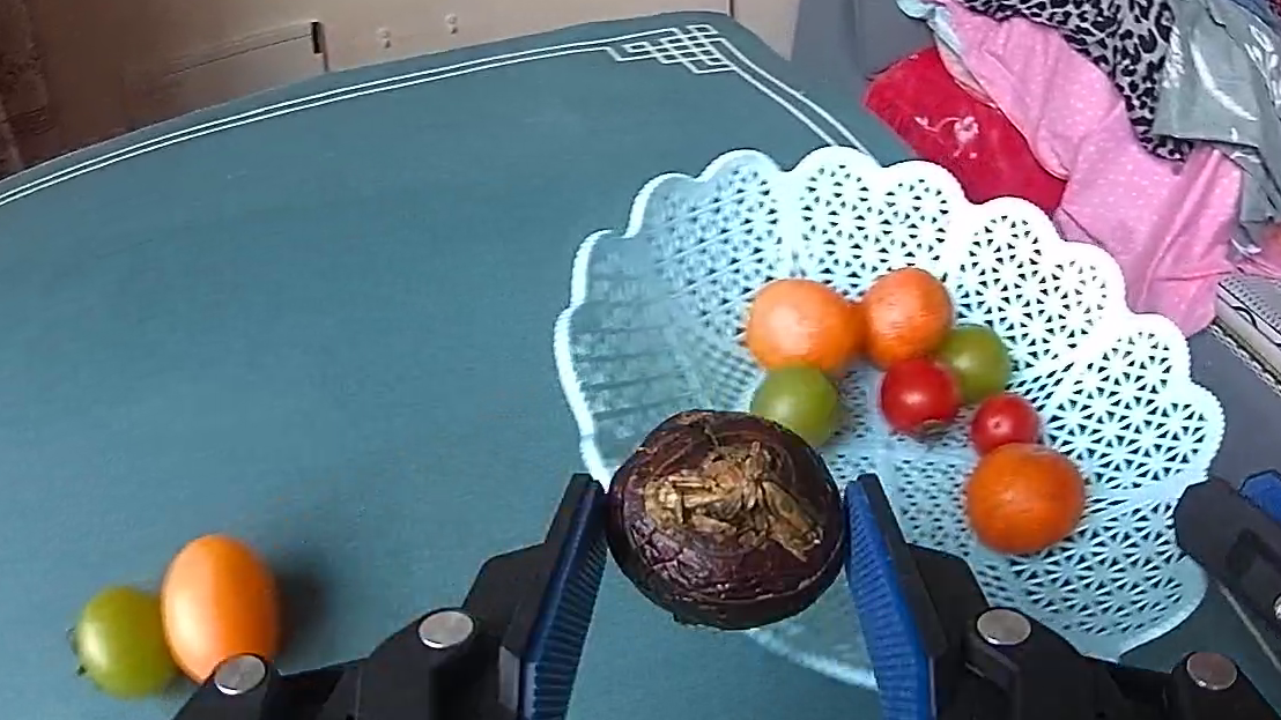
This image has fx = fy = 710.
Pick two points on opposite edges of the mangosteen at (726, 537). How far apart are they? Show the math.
Actual size ≈ 3.7 cm
Endpoints: (726, 413), (726, 630)
Size in pixels = 630 - 413 = 217 px
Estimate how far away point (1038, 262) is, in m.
0.27
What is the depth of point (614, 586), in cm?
20.2
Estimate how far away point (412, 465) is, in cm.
22.2
